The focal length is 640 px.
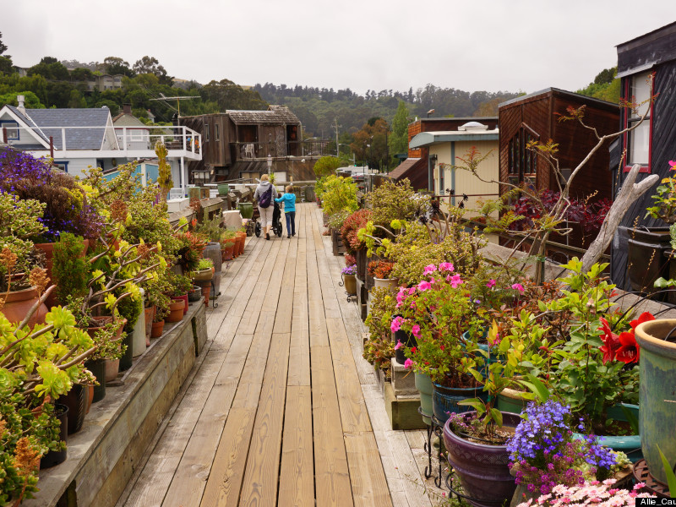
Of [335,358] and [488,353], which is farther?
[335,358]

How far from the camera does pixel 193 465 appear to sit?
402cm

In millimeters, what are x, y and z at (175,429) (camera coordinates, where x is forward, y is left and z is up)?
(4604, 1168, -1265)

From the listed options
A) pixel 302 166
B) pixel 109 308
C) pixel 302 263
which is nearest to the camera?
pixel 109 308

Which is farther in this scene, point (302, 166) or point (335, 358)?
point (302, 166)

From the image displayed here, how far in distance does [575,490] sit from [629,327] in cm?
95

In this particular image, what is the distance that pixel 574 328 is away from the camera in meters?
2.90

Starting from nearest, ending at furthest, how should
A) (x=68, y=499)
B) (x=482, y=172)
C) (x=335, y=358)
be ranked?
(x=68, y=499) → (x=335, y=358) → (x=482, y=172)

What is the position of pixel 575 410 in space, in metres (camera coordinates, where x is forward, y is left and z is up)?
(2.63, -0.98, -0.64)

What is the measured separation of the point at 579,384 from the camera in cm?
263

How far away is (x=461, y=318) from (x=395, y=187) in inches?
174

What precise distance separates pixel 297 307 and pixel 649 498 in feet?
23.0

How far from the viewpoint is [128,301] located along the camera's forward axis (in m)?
4.46

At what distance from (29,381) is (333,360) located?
378cm

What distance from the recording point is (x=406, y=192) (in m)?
7.83

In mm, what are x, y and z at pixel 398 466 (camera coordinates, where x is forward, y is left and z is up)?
(3934, -371, -1306)

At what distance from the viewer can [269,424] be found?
184 inches

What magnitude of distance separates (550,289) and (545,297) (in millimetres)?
133

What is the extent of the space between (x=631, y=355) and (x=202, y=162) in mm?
47741

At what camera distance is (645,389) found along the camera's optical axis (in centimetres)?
206

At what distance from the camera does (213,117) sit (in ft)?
154

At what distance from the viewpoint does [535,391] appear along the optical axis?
102 inches

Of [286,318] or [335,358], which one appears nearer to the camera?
[335,358]
